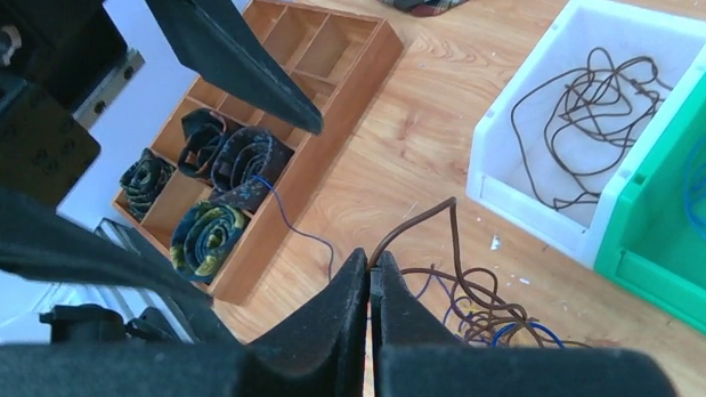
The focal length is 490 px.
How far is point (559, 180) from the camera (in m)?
0.414
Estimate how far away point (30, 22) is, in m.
0.159
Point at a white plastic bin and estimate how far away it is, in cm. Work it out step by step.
Position in the image: (598, 23)
Endpoints: (517, 225), (645, 10)
Span in pixels = sqrt((645 - 517)**2 + (225 - 10)**2) = 250 px
Real span ~ 18.4 cm
Depth = focal length * real span / span in pixels = 490 * 18.4 / 250 = 36.1 cm
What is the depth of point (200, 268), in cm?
47.7
